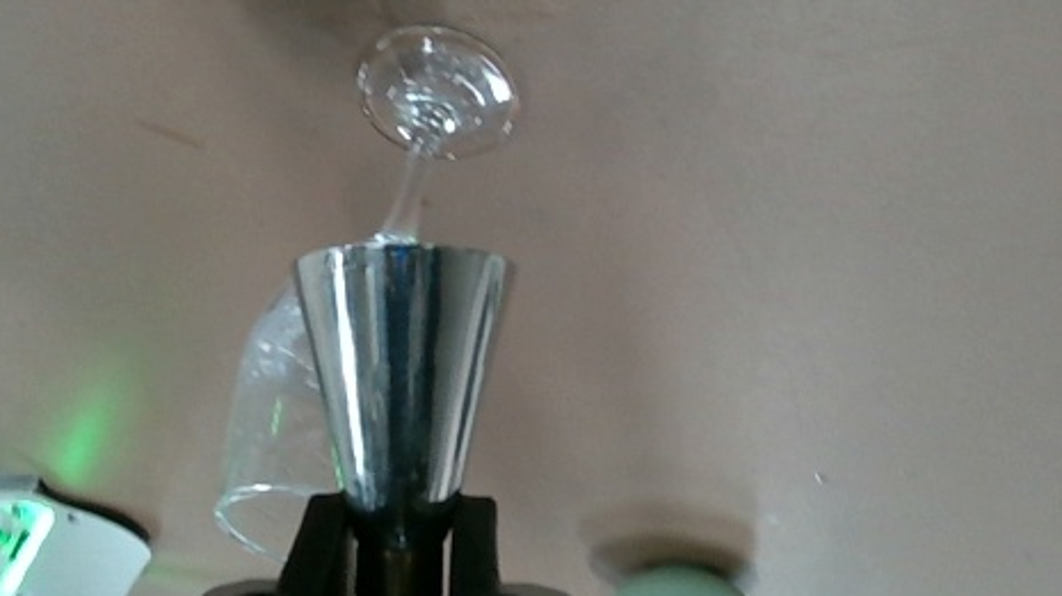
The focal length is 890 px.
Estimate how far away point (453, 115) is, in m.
0.38
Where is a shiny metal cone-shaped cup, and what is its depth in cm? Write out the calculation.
Pixel: (398, 316)
Edge pixels: (403, 245), (403, 544)
Size in pixels = 544 − 245 = 299 px
Real size ≈ 4.8 cm
Depth = focal length × real size / size in pixels = 890 × 4.8 / 299 = 14.3 cm
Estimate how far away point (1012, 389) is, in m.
0.47
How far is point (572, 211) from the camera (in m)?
0.42
